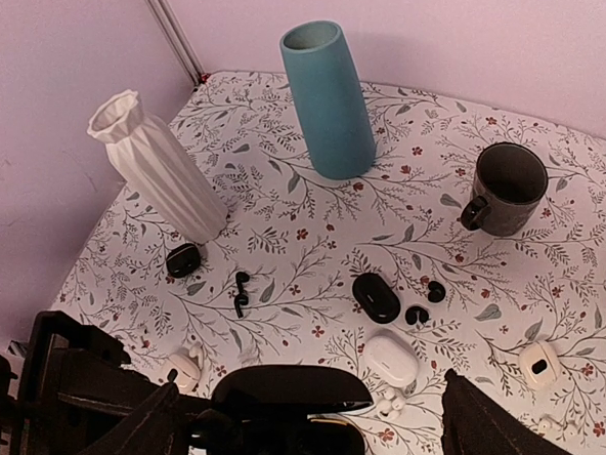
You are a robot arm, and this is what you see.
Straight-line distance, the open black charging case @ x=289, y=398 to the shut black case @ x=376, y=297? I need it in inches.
About 11.9in apart.
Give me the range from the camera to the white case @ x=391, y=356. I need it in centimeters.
34.8cm from the camera.
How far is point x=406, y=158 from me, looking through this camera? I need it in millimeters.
495mm.
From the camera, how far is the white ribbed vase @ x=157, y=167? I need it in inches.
It's roughly 14.5in from the lens.
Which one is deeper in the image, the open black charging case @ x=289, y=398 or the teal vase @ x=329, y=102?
It would be the teal vase.
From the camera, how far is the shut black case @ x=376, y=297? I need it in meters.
I'd estimate 0.385m.
